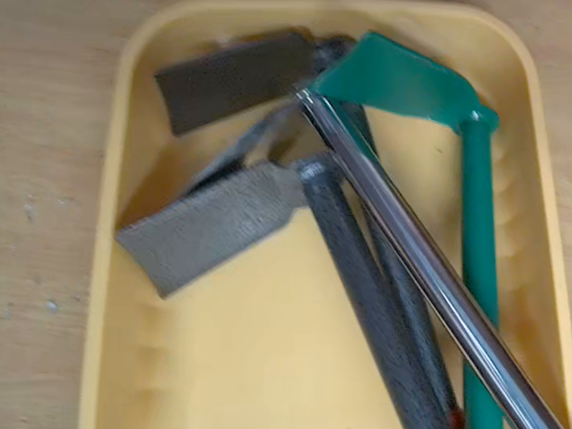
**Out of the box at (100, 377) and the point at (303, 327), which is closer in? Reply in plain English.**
The box at (100, 377) is closer to the camera.

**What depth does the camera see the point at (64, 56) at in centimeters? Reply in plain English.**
I'd estimate 42.7 centimetres.

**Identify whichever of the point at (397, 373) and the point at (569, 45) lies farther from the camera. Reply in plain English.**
The point at (569, 45) is farther.

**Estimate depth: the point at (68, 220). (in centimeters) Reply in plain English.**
Approximately 39.7 centimetres.

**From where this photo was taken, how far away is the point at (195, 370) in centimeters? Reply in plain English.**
The point at (195, 370) sits about 36.1 centimetres away.

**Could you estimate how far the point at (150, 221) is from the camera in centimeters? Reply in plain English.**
Estimated at 31.6 centimetres.

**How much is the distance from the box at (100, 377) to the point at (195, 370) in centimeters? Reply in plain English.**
~7.1 centimetres

